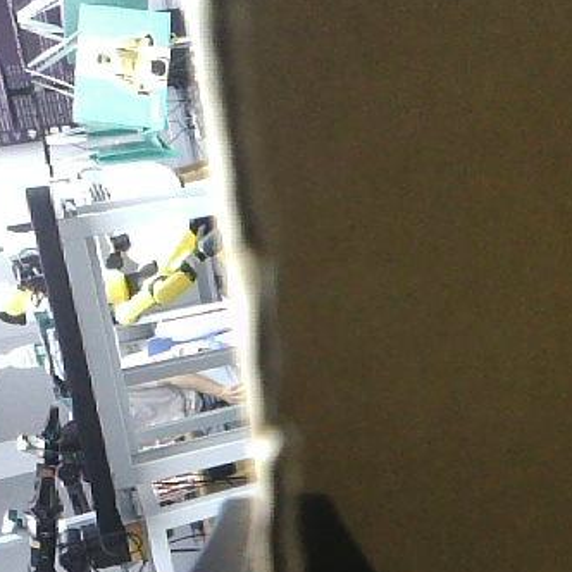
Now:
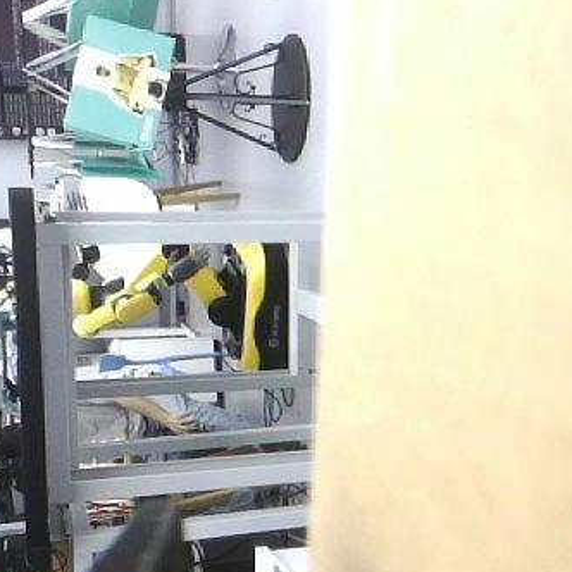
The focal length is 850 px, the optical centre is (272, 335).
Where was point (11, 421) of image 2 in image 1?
[68, 416]
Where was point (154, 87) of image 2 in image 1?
[156, 65]
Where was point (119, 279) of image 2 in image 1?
[153, 263]
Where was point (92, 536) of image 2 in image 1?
[164, 514]
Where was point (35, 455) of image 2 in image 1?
[94, 445]
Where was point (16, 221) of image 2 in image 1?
[38, 221]
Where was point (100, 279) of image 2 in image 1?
[135, 266]
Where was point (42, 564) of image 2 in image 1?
[119, 548]
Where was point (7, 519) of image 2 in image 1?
[81, 510]
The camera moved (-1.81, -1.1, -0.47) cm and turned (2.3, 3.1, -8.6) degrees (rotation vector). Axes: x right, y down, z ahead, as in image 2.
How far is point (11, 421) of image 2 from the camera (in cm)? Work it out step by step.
Match in image 1: (68, 416)
Lens distortion: small
Corrected for the turn = (68, 416) rotated by (-2.3, -3.1, 8.6) degrees = (5, 416)
Disparity in x = 5 - 11 = -6 px, too small to triangulate
Depth ~ 243.9 cm
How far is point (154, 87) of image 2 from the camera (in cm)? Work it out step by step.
Match in image 1: (156, 65)
Lens distortion: small
Corrected for the turn = (156, 65) rotated by (-2.3, -3.1, 8.6) degrees = (150, 83)
Disparity in x = 150 - 154 = -4 px, too small to triangulate
Depth ~ 324.0 cm
